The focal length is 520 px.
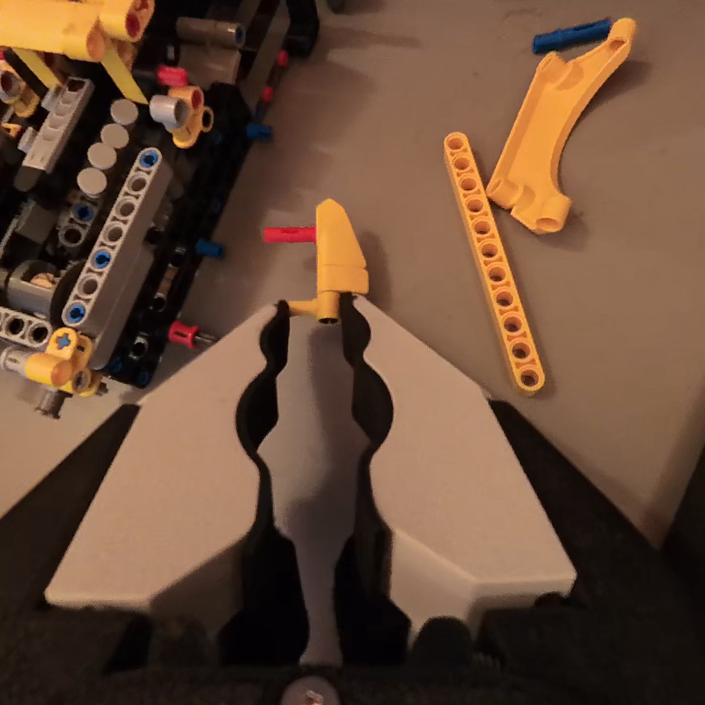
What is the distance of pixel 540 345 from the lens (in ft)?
0.501

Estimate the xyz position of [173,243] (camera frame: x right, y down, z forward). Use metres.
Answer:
(-0.057, -0.035, 0.161)

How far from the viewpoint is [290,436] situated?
0.511 ft

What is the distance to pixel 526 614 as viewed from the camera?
64 mm

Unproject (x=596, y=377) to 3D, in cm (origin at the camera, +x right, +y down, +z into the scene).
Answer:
(6.7, 0.7, 14.8)

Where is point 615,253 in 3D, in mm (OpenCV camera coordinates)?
(77, -29, 158)

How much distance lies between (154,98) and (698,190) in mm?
161

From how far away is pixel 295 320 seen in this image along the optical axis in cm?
16.6

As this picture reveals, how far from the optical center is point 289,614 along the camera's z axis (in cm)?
14.0

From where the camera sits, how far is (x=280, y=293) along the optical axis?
171 mm

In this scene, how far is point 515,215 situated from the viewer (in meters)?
0.159

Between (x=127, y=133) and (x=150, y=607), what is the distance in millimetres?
144

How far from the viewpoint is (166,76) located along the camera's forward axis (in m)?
0.142

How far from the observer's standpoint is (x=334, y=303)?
0.150 m
